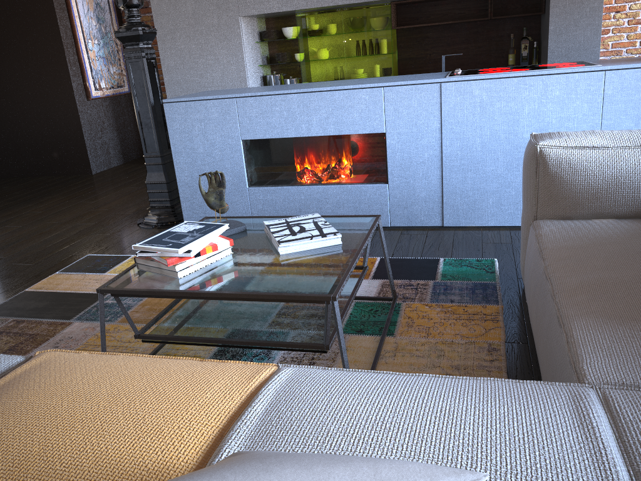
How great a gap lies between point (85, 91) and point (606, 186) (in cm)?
541

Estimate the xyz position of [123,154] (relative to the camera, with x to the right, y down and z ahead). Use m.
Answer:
(-2.30, -1.05, 6.50)

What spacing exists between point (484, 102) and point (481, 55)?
3.01 m

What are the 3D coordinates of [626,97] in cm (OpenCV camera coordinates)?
(152, -73, 276)

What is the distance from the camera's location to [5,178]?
6254mm

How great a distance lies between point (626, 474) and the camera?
842 mm

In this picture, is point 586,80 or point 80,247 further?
point 80,247

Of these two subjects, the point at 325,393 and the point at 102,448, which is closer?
the point at 102,448

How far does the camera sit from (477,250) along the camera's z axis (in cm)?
286

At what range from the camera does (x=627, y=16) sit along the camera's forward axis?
17.0 feet

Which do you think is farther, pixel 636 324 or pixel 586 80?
pixel 586 80

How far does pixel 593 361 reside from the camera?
3.86 feet

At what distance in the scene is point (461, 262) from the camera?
2702 millimetres

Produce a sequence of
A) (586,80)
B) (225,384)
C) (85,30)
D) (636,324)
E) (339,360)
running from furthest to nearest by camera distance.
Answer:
(85,30) > (586,80) > (339,360) > (636,324) > (225,384)

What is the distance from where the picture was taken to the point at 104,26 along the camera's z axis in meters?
6.08

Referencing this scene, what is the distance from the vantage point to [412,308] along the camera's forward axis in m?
2.28

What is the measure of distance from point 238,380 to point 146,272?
29.7 inches

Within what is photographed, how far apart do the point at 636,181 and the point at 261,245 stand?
1.32 m

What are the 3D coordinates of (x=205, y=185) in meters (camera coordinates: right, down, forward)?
(-0.73, -0.37, 3.53)

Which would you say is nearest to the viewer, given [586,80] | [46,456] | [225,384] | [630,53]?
[46,456]

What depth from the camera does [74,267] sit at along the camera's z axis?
10.3 feet

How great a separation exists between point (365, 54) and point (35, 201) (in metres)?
3.40

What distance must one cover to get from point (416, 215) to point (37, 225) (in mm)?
2805
